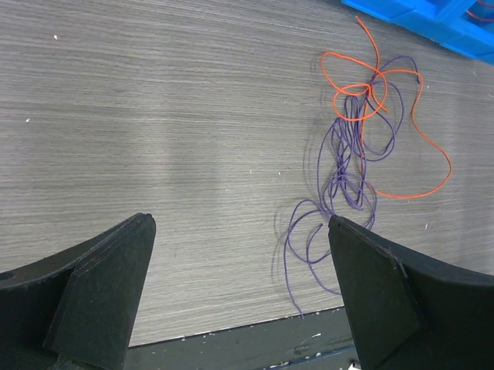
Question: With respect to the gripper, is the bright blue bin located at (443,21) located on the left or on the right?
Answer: right

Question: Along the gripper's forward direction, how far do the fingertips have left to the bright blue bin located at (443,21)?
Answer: I'd say 264mm.

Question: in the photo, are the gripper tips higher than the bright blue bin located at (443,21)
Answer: No.

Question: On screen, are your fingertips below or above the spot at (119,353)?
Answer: The fingertips appear above the spot at (119,353) in the frame.

